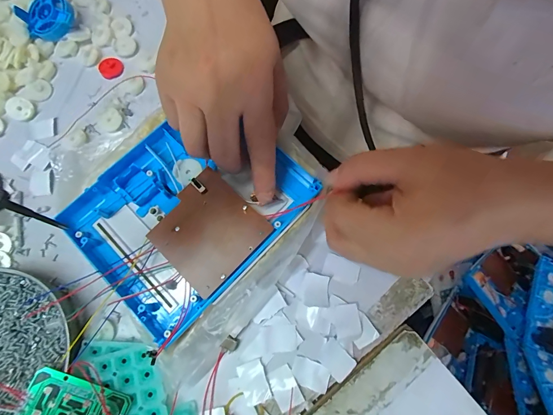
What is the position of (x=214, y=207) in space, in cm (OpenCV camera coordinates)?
(-4.9, 0.0, 24.5)

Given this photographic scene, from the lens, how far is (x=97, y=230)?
250 mm

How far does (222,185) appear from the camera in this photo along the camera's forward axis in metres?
0.250

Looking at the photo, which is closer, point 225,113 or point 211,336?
point 225,113

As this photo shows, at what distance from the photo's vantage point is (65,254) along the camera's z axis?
26.6 cm

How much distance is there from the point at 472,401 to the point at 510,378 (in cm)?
46.8

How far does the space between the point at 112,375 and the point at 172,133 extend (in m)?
0.194

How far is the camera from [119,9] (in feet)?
1.109

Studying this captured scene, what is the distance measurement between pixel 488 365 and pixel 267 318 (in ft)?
1.828

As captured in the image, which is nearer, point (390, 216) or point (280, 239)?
point (390, 216)

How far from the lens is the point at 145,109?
12.24 inches

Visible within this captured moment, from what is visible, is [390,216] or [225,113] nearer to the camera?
[390,216]

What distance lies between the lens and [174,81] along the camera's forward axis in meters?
0.204

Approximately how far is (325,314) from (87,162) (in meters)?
0.251

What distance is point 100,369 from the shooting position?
23.9cm

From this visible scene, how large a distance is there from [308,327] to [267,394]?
5.9 centimetres

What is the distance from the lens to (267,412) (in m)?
0.246

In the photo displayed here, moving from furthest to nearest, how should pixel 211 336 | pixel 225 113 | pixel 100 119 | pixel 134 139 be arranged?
pixel 100 119 > pixel 134 139 > pixel 211 336 > pixel 225 113

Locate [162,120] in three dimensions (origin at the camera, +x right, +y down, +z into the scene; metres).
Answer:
(-0.095, -0.072, 0.258)

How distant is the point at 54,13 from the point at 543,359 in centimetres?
87.6

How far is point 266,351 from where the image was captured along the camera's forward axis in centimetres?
25.6

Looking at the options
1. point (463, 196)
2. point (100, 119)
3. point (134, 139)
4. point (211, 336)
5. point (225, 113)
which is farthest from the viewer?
point (100, 119)

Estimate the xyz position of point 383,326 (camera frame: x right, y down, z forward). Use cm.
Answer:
(8.7, 9.6, 26.0)
